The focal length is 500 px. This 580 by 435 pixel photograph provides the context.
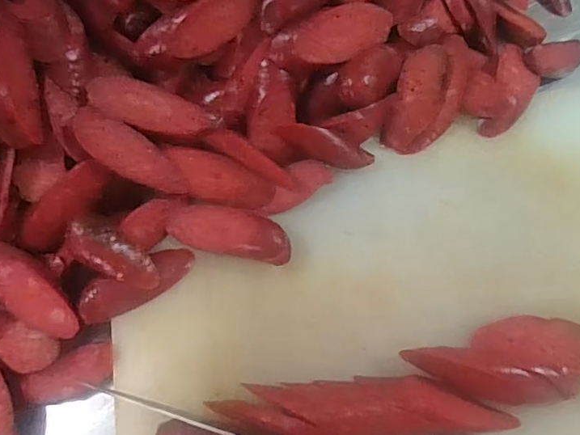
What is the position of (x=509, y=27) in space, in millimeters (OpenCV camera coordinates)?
(198, -172, 439)

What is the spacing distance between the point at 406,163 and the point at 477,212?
0.220 ft

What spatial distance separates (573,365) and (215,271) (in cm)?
25.6

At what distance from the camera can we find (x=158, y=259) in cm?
37.3

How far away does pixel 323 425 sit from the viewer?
1.011 ft

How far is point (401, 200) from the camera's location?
382 millimetres

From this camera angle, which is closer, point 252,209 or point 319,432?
point 319,432

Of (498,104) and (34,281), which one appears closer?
(34,281)

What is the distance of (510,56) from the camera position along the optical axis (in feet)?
1.370

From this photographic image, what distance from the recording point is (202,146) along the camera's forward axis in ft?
1.214

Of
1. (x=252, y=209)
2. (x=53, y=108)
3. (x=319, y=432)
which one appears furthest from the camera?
(x=252, y=209)

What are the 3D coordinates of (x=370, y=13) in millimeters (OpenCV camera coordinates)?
(61, -154, 374)

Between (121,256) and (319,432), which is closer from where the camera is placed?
(319,432)

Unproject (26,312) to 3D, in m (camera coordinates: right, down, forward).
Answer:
(-0.181, 0.065, 0.358)

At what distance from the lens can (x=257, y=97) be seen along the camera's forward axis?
14.96 inches

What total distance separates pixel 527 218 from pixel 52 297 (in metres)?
0.353

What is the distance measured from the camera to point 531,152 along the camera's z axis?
1.289 feet

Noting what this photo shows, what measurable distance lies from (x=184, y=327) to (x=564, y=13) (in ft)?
1.467

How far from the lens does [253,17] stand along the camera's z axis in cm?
35.9

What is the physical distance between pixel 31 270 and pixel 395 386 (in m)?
0.256

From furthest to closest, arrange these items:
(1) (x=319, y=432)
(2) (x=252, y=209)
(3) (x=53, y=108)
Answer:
(2) (x=252, y=209), (3) (x=53, y=108), (1) (x=319, y=432)

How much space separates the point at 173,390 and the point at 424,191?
0.763ft

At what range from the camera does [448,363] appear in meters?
0.317
